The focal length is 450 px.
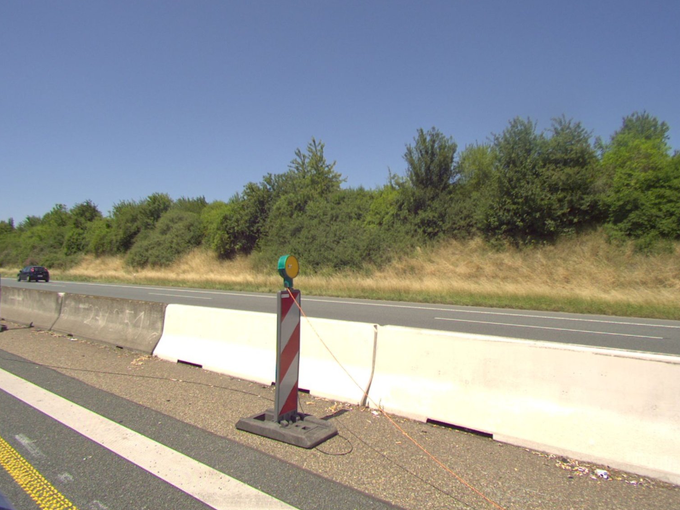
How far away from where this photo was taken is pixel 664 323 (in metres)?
14.9

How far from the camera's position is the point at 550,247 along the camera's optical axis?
26070 millimetres

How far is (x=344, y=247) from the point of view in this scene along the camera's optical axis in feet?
106

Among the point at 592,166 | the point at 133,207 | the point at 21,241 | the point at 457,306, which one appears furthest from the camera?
the point at 21,241

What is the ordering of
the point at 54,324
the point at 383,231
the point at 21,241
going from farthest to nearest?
the point at 21,241 > the point at 383,231 > the point at 54,324

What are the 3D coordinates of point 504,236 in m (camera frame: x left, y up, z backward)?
(-10.03, 1.10, -27.67)

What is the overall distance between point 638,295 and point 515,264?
24.0 ft

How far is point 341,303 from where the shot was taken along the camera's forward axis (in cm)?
2236

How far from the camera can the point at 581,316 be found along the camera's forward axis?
17151mm

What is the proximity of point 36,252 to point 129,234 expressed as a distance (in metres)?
24.1

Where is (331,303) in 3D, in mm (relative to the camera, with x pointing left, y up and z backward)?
(405, -2252, -21441)

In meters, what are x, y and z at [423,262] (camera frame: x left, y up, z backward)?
(-5.30, -0.49, -28.78)

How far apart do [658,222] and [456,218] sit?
433 inches

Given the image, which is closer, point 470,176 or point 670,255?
point 670,255

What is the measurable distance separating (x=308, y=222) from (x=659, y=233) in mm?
23050

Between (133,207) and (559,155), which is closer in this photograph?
(559,155)

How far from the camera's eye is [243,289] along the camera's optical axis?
103 ft

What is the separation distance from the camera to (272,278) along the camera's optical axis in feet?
98.0

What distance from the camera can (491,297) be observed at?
69.6 feet

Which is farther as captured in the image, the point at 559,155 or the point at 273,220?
the point at 273,220

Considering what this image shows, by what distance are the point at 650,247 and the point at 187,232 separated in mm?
41825

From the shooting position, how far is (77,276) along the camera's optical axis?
1923 inches

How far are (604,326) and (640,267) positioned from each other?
1061 centimetres
